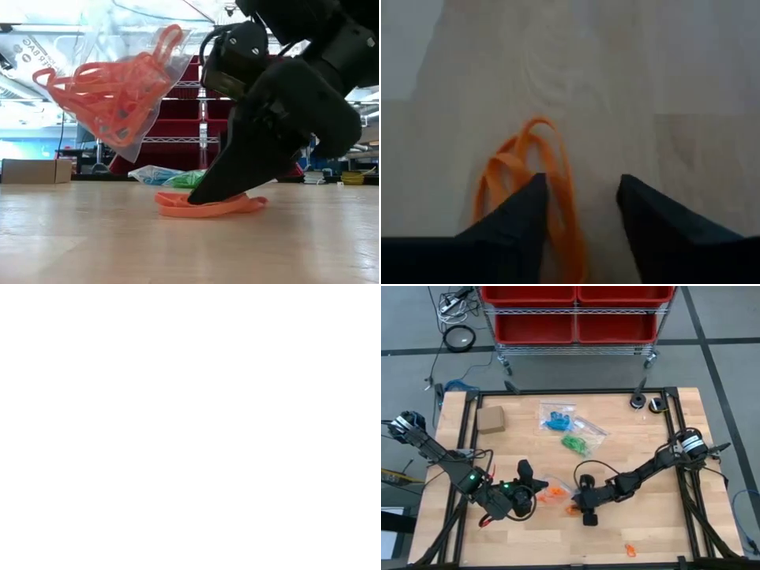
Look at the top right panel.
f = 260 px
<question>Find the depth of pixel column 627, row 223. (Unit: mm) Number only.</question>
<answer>93</answer>
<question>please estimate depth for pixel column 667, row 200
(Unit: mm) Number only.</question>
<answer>79</answer>
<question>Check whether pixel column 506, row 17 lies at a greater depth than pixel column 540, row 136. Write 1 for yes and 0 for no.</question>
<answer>1</answer>
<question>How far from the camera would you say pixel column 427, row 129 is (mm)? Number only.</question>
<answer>110</answer>
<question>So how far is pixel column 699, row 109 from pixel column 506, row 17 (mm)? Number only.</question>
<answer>112</answer>
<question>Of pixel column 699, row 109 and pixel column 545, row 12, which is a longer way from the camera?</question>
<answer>pixel column 545, row 12</answer>
